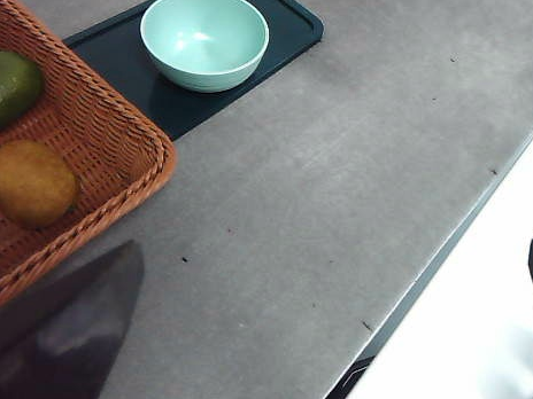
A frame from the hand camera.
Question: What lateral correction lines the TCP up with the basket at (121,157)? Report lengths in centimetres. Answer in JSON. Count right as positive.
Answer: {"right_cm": -19}

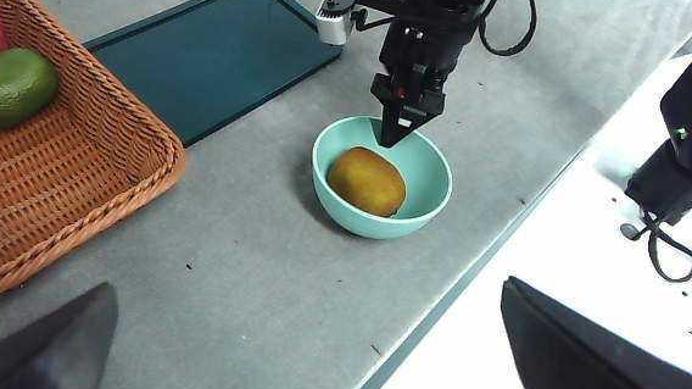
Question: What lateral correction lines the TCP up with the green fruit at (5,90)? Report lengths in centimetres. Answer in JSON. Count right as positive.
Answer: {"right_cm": -25}

